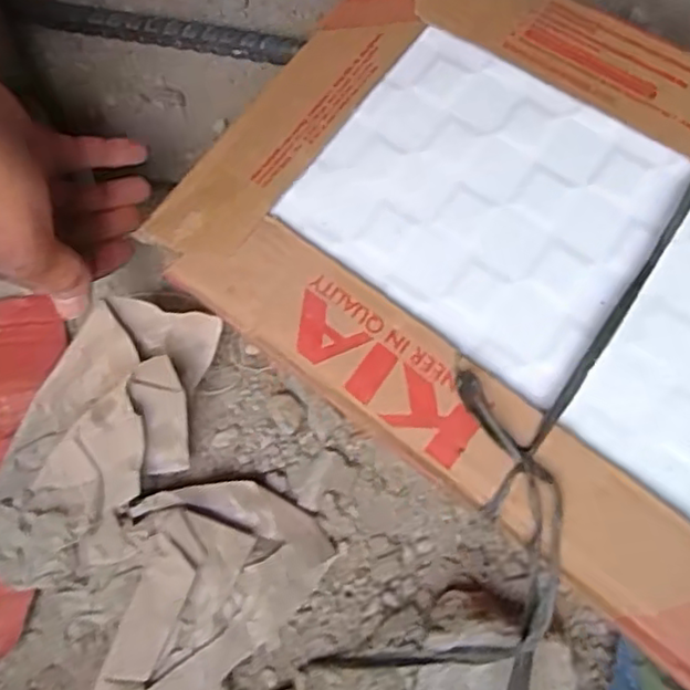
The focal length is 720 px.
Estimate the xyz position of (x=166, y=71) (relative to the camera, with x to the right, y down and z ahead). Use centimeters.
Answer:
(-13.4, -21.0, 52.8)

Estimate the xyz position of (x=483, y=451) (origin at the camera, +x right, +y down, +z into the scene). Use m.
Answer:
(0.065, 0.045, 0.338)

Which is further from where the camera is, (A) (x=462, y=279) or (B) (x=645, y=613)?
(A) (x=462, y=279)

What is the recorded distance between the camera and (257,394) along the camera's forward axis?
0.463 meters

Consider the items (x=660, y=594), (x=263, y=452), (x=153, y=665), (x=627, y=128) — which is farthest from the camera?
(x=263, y=452)

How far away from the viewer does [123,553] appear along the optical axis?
0.421 metres

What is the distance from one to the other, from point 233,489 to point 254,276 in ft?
0.415

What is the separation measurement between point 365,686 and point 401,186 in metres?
0.265

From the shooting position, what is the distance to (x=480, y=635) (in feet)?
1.265

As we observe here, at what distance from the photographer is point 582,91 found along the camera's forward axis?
0.362 metres

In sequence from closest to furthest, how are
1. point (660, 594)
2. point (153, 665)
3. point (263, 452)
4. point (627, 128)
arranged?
point (660, 594) → point (627, 128) → point (153, 665) → point (263, 452)

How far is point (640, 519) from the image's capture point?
1.048 feet

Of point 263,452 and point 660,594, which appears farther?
point 263,452

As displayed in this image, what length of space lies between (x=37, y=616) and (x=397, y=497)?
8.09 inches

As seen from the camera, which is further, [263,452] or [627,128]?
[263,452]

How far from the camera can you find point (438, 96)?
386 millimetres

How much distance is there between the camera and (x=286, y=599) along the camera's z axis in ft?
1.384

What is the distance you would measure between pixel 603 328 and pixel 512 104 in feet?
0.435

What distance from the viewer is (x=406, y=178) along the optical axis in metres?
0.379

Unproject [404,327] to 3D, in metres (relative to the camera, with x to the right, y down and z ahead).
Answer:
(0.030, -0.011, 0.356)

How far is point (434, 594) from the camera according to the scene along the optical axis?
1.395 feet

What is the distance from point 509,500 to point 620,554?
1.99 inches

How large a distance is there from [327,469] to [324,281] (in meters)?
0.124
